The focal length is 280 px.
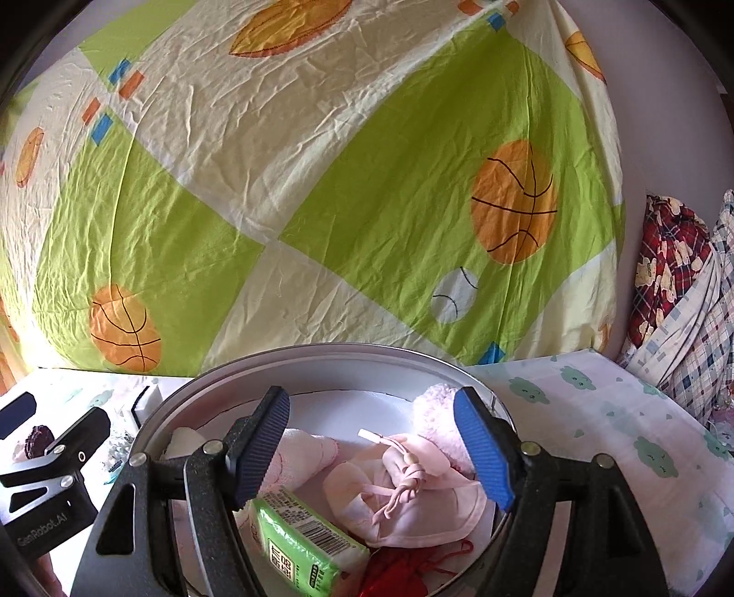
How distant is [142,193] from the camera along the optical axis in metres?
0.225

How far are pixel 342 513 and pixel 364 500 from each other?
0.015m

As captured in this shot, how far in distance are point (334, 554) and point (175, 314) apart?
32.7cm

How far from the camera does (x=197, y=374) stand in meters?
0.346

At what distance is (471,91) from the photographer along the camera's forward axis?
0.817 feet

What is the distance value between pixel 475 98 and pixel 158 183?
39.1cm

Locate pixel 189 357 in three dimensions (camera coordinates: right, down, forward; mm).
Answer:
(-250, 57, 331)

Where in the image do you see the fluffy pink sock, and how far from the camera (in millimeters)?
(440, 415), 171 millimeters

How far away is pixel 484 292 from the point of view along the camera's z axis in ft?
1.099

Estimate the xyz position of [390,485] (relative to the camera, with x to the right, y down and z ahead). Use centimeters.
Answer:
(1.1, 9.7, 14.0)

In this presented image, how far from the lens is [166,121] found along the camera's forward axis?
20.2cm

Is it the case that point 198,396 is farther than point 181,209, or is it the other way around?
point 181,209

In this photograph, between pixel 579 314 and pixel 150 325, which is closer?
pixel 150 325

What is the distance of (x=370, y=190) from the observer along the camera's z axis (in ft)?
0.941

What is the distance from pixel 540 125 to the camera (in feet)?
0.858

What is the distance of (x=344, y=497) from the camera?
0.457ft

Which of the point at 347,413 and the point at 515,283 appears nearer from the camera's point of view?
the point at 347,413

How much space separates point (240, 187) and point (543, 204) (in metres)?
0.368
